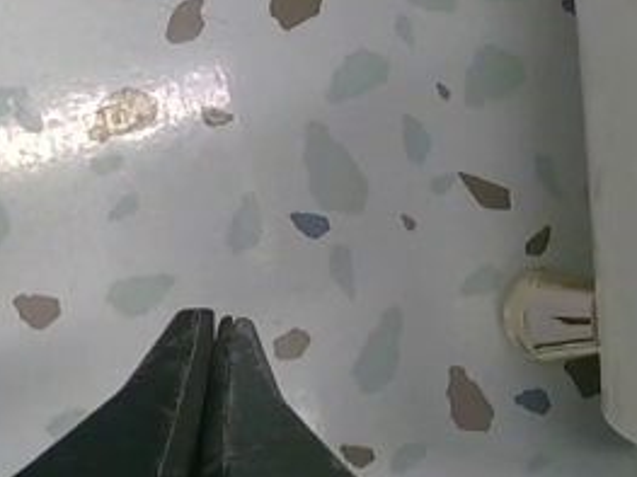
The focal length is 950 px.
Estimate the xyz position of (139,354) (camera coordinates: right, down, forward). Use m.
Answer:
(-0.045, 0.029, 0.235)

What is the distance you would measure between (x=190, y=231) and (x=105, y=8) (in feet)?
0.196

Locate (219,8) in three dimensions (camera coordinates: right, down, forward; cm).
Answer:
(-2.6, -6.0, 24.1)

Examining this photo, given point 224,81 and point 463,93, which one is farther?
point 463,93

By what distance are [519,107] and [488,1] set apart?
0.105 feet

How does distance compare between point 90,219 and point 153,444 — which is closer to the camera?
point 153,444

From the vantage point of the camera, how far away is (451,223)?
0.266 meters

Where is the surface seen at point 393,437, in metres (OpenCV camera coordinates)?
(0.020, 0.053, 0.260)

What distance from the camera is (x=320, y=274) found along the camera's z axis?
9.92 inches

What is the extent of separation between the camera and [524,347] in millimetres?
265

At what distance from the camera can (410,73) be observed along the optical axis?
261 mm

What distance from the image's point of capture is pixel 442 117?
0.265m

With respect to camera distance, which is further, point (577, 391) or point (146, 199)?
point (577, 391)

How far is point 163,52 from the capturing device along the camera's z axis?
0.772 ft

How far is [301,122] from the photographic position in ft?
0.818

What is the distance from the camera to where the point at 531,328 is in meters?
0.261

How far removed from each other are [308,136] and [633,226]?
3.95 inches

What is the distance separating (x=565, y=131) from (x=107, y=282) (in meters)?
0.139

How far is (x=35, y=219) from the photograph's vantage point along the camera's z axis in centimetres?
22.5

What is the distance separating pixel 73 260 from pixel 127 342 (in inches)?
0.96

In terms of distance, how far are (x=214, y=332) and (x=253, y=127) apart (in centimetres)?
11.7

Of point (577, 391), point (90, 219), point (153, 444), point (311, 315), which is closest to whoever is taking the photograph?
point (153, 444)

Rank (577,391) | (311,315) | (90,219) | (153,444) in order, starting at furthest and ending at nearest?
(577,391)
(311,315)
(90,219)
(153,444)
